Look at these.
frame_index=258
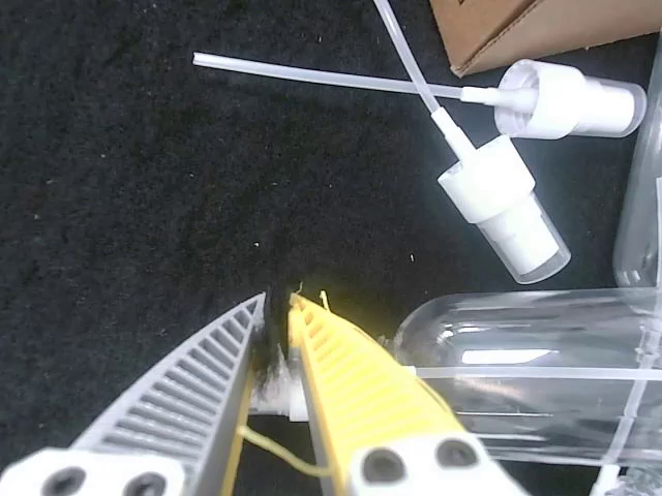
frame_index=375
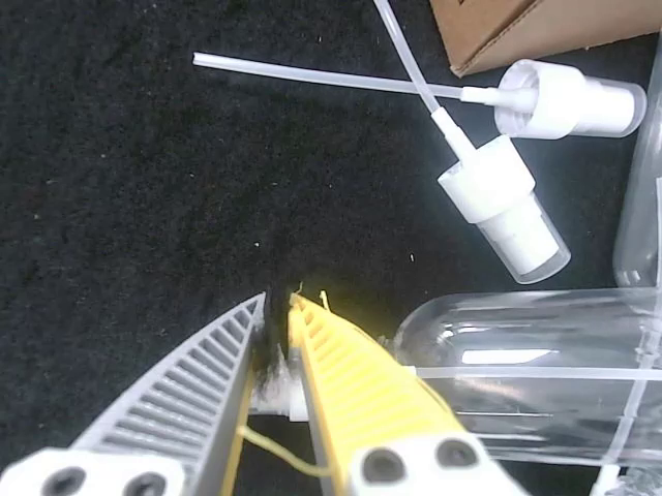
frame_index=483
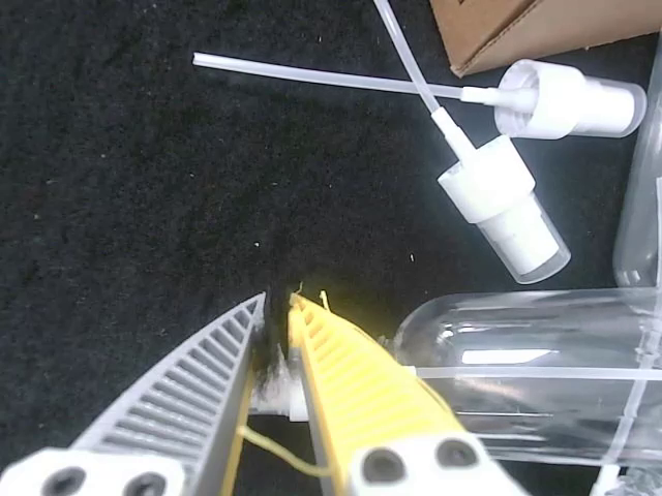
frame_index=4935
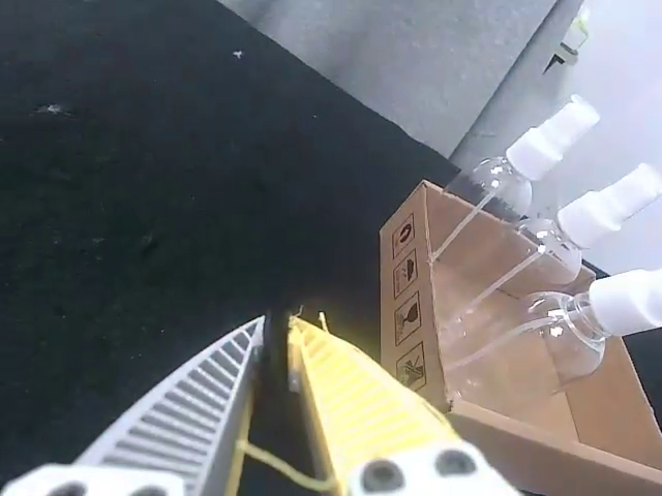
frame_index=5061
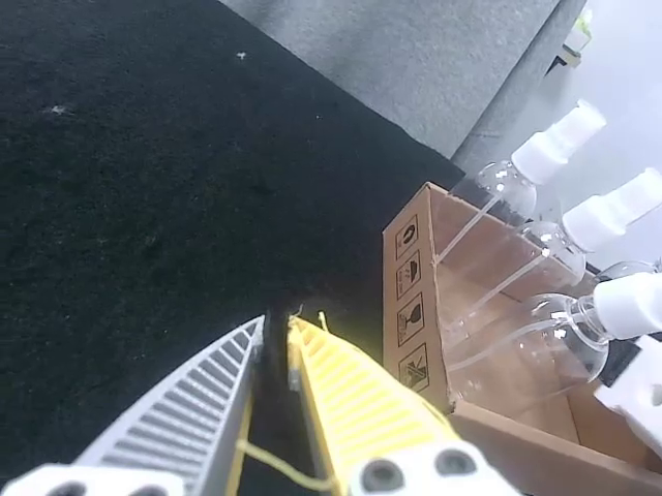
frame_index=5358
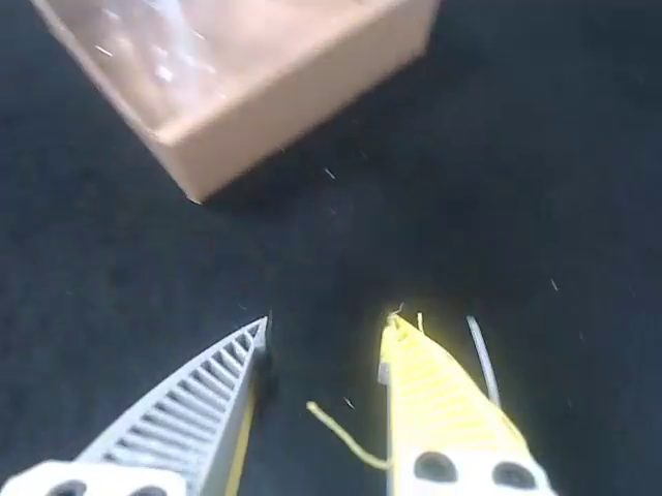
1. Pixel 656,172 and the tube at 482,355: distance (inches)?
5.3 in
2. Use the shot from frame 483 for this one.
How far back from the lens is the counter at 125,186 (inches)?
5.6 in
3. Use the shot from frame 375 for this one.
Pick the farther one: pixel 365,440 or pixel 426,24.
Pixel 426,24
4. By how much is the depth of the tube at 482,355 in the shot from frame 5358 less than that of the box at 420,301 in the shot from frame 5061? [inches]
1.8 in
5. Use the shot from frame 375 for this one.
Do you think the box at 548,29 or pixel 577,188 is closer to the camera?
The box at 548,29
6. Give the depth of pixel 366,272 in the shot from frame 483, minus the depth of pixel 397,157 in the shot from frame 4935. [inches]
-10.7 in
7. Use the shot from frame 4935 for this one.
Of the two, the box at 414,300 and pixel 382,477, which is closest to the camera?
Pixel 382,477
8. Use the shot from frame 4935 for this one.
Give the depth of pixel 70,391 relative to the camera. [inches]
7.3 in
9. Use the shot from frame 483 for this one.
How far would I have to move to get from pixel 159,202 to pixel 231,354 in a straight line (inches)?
2.4 in
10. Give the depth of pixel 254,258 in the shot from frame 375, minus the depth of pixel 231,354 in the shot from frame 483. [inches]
1.5 in
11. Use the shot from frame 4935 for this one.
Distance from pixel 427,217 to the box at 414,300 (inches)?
3.1 in
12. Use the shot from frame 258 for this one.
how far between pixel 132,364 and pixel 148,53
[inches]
3.8 in
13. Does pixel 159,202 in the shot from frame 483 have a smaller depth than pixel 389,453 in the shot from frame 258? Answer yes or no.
No
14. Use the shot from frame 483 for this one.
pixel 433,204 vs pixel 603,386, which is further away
Pixel 433,204
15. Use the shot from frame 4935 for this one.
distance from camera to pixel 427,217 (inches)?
12.3 in
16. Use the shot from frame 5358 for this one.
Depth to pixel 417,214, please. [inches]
9.2 in
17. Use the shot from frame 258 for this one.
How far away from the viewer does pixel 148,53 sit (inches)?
5.9 in
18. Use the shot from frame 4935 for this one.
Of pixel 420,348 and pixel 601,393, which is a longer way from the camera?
Pixel 601,393
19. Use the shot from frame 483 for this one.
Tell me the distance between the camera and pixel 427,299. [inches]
5.9 in
